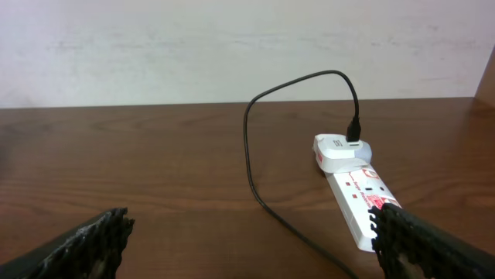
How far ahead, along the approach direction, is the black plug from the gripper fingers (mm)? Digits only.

240

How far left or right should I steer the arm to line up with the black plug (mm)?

145 to the right

